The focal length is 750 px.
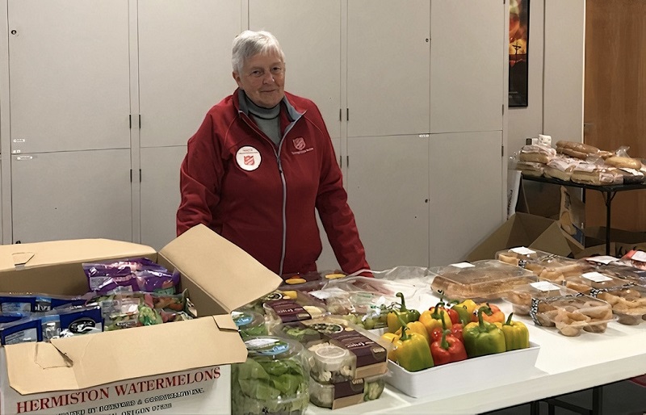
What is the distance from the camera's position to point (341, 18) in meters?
4.39

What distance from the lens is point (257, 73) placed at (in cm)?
276

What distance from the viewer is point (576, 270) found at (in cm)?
257

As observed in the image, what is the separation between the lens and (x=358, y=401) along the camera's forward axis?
1646 mm

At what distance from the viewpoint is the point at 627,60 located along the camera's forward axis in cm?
619

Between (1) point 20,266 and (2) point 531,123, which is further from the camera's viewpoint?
(2) point 531,123

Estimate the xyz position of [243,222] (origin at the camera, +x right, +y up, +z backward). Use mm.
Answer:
(-300, -56, -2830)

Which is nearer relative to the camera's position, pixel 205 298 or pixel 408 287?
pixel 205 298

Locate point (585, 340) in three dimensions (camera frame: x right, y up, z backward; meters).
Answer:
(0.74, -0.37, -2.10)

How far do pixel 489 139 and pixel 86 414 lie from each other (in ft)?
13.6

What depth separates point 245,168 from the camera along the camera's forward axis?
278cm

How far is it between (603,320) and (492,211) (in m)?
3.06

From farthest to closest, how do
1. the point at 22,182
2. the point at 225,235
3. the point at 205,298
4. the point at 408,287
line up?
the point at 22,182 → the point at 225,235 → the point at 408,287 → the point at 205,298

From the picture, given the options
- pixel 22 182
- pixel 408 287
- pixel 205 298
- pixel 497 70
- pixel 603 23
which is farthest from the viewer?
pixel 603 23

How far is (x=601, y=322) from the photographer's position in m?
2.15

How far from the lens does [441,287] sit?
2.45m

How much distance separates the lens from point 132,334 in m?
1.37

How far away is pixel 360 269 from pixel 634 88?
4.31 m

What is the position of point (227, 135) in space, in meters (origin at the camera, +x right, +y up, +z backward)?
(-0.35, 0.27, -2.77)

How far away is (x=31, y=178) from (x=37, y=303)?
2.21 meters

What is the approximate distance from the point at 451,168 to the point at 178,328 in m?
3.76

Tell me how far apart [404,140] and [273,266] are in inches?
82.1

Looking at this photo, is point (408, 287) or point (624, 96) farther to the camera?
point (624, 96)
